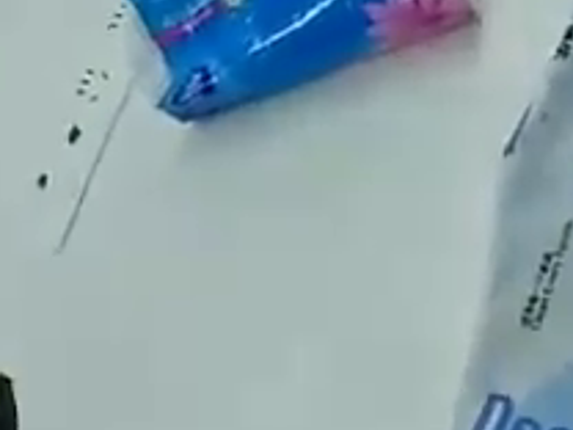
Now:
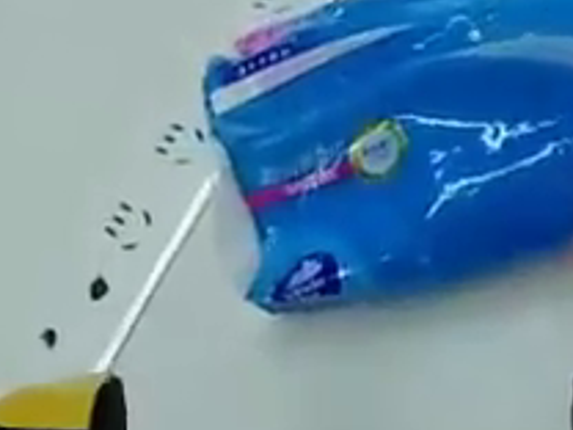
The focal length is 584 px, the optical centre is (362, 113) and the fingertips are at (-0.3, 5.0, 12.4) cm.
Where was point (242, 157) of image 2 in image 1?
[147, 9]
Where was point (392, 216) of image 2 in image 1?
[250, 35]
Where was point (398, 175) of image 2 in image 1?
[250, 6]
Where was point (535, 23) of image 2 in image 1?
out of view
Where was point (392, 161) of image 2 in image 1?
out of view
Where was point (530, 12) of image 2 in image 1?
out of view
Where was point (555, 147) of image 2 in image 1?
out of view
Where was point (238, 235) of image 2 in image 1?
[151, 64]
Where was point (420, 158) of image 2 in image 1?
out of view
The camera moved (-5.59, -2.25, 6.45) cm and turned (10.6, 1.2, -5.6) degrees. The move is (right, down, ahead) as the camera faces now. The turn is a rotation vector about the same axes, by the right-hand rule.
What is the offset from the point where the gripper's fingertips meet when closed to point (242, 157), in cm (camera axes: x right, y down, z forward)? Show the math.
In image 1: (147, 9)
Lens distortion: too large to triangulate
Depth ≈ 16.8 cm
Right of the camera = (x − centre x) × depth / focal length = (242 − 362) × 16.8 / 584 = -3.5 cm
Down from the camera = (y − centre y) × depth / focal length = (157 − 113) × 16.8 / 584 = 1.3 cm
From the fingertips = (right, down, depth) − fingertips = (-3.5, 1.3, 16.8) − (-0.3, 5.0, 12.4) = (-3.2, -3.7, 4.4) cm
Between the fingers? no
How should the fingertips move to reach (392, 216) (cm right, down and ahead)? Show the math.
In image 1: (250, 35)
Lens distortion: small
Corrected for the turn = (250, 35) rotated by (-10.6, -1.2, 5.6) degrees = (241, 132)
Disparity in x = 241 − 392 = -151 px
Pixels from centre = 241 − 362 = -121 px
Depth = (focal length × move right − pixels from centre × move ahead) / disparity = (584 × (-5.59) − (-121) × 6.45) / (-151) = (-3264.56 − (-780.45)) / (-151) = -2484.11 / (-151) = 16.5 cm
Right of the camera = (x − centre x) × depth / focal length = (392 − 362) × 16.5 / 584 = 0.8 cm
Down from the camera = (y − centre y) × depth / focal length = (216 − 113) × 16.5 / 584 = 2.9 cm
From the fingertips = (right, down, depth) − fingertips = (0.8, 2.9, 16.5) − (-0.3, 5.0, 12.4) = (1.1, -2.1, 4.1) cm
Between the fingers? no
